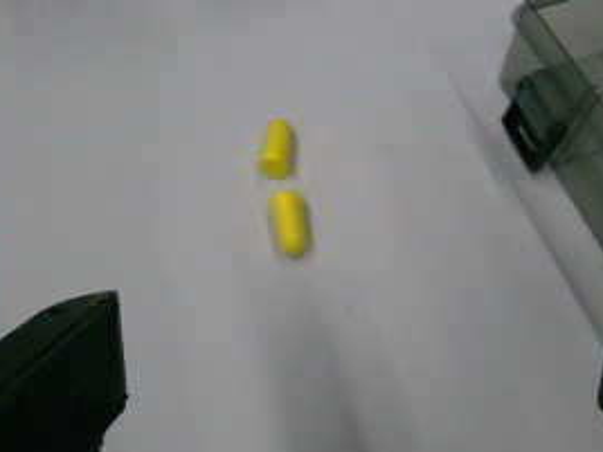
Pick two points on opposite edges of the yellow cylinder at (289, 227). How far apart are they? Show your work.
Actual size ≈ 2.6 cm
Edge pixels: (284, 190), (293, 254)
Size in pixels = √((293 − 284)² + (254 − 190)²) = 65 px
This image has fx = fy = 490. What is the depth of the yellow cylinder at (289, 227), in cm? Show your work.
Distance from the camera = focal length × actual size ÷ size in pixels = 490 × 2.6 ÷ 65 = 19.6 cm
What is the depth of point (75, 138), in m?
0.225
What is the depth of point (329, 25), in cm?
24.0
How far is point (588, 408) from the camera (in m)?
0.161
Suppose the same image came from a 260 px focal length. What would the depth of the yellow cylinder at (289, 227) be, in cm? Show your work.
Distance from the camera = focal length × actual size ÷ size in pixels = 260 × 2.6 ÷ 65 = 10.4 cm
